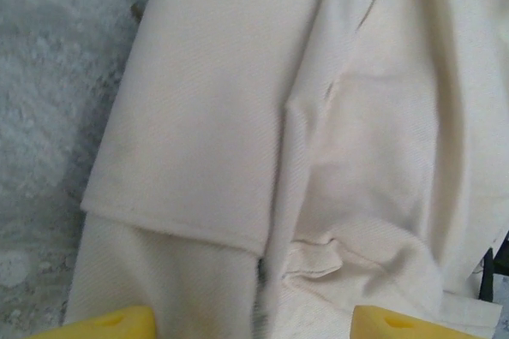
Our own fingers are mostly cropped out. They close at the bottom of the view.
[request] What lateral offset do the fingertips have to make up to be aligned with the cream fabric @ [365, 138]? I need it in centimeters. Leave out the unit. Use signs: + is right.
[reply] 4.7
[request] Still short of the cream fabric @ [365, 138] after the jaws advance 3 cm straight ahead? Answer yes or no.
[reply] Yes
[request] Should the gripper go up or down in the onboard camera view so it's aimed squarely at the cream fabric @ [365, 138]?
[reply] up
